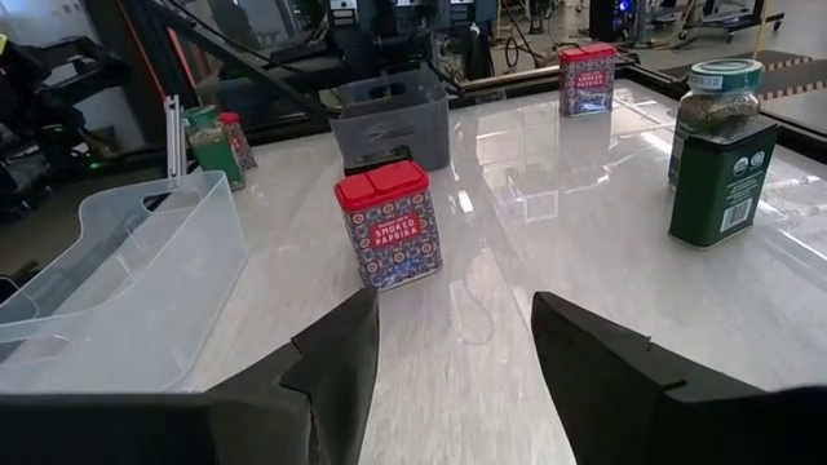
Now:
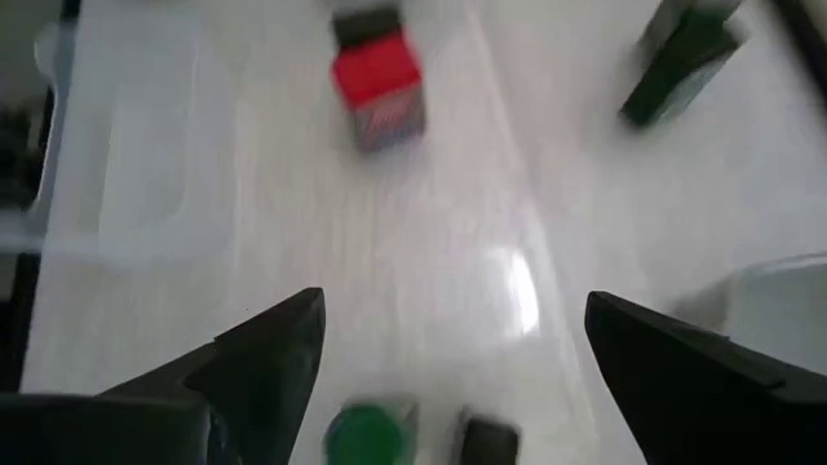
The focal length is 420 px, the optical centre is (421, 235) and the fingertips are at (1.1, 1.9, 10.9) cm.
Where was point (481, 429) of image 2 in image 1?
out of view
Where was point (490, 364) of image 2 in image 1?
out of view
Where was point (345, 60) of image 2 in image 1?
[348, 179]
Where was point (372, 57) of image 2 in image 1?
[376, 172]
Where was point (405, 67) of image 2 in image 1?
[408, 177]
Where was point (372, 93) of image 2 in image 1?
[372, 198]
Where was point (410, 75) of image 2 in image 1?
[413, 183]
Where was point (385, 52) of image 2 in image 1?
[390, 169]
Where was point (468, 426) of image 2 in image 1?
out of view
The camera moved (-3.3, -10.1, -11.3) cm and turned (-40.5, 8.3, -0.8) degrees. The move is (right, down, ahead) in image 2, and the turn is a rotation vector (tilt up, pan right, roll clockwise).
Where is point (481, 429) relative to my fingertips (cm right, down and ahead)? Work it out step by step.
Same point in image 1: out of view, so can't triangulate
Estimated depth: about 29.3 cm
Right of the camera: about 4.2 cm
Down from the camera: about 13.7 cm
Offset = (right, down, depth) - fingertips = (4.2, 13.7, 29.3) - (1.1, 1.9, 10.9) = (3.1, 11.8, 18.4) cm
Is that point where the fingertips would close? no
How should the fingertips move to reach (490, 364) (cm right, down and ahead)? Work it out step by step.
Same point in image 1: out of view, so can't triangulate
Estimated depth: about 31.8 cm
Right of the camera: about 5.3 cm
Down from the camera: about 9.9 cm
Offset = (right, down, depth) - fingertips = (5.3, 9.9, 31.8) - (1.1, 1.9, 10.9) = (4.2, 8.0, 20.9) cm
Is that point where the fingertips would close? no
